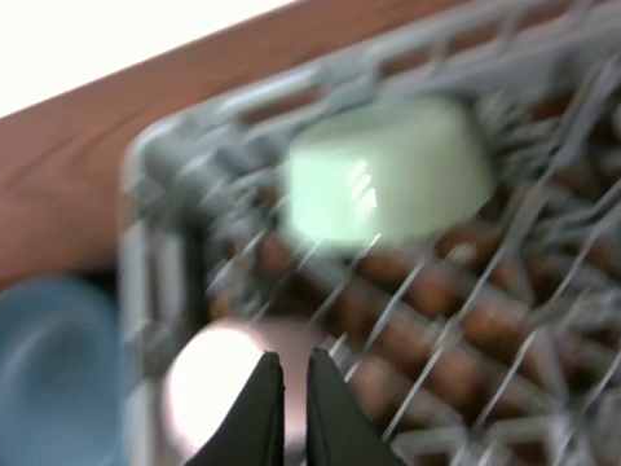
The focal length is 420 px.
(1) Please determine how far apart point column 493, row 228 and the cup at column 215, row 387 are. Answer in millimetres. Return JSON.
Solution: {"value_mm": 192}
